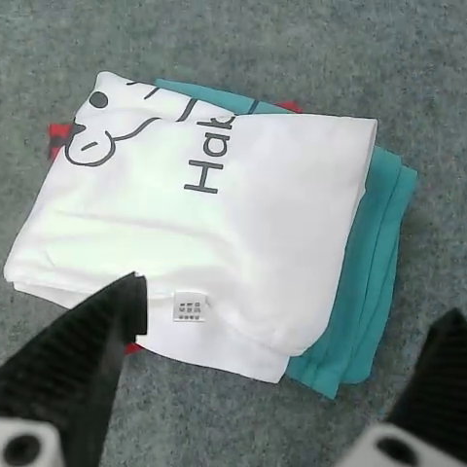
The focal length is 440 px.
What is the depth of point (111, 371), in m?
0.104
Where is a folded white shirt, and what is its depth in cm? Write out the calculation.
Location: (197, 224)
Edge pixels: (46, 178), (344, 258)
Apparent size = sqrt((344 - 46)^2 + (258 - 178)^2) = 309 px
Real size ≈ 15.7 cm
Depth = focal length * real size / apparent size = 440 * 15.7 / 309 = 22.4 cm
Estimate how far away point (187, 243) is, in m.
0.213
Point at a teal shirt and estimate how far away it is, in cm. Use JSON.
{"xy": [373, 282], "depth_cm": 23.3}
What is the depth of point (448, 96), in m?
0.311
